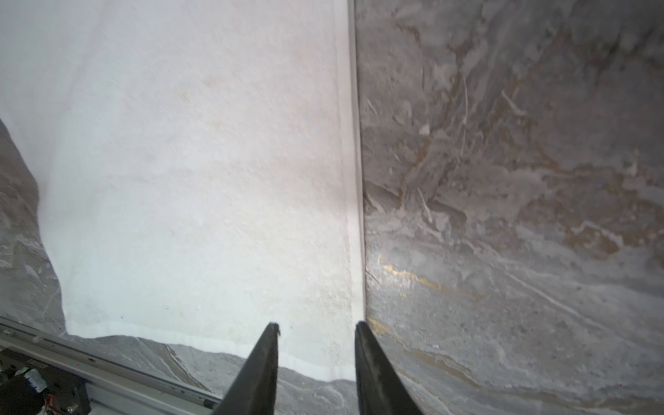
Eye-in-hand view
Query: Quick one: depth of point (182, 377)? I need it in cm. Roughly is fine. Answer in JSON.
Result: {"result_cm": 25}
Query: does point (114, 86) exceed 43 centimetres in distance from the camera
Answer in JSON.
Result: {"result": false}
Query: Could you work out the distance between point (525, 289) and point (289, 14)? I need it in cm. Roughly is fine. Answer in JSON.
Result: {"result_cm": 22}
Query: Straight-line distance, point (297, 43) to point (81, 306)? I need it in cm. Roughly is fine. Answer in JSON.
Result: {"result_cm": 38}
Query: How far does point (81, 306) lie from the point of view of this shot? I need it in cm. Roughly is fine. Answer in JSON.
Result: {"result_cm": 29}
Query: What depth would a depth sensor at the camera report for point (514, 329)? I need it in cm. Roughly is fine. Answer in JSON.
Result: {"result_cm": 15}
Query: Tell me the distance from the viewpoint to point (289, 14). I need it in cm. Roughly is fine. Answer in JSON.
Result: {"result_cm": 15}
